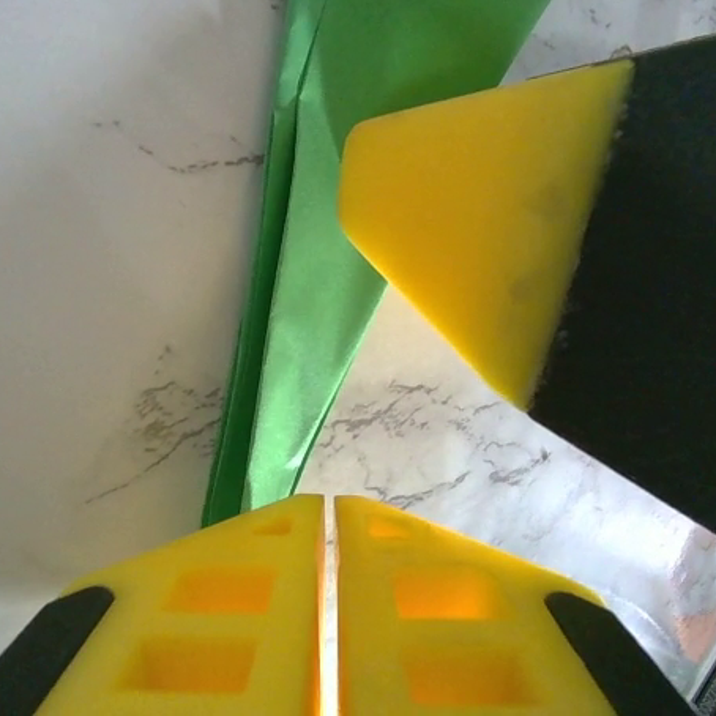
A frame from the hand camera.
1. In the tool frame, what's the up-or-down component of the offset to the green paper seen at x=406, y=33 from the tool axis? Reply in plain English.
66 millimetres up relative to the gripper axis.
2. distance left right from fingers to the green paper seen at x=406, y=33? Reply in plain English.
Something like 11 millimetres right.
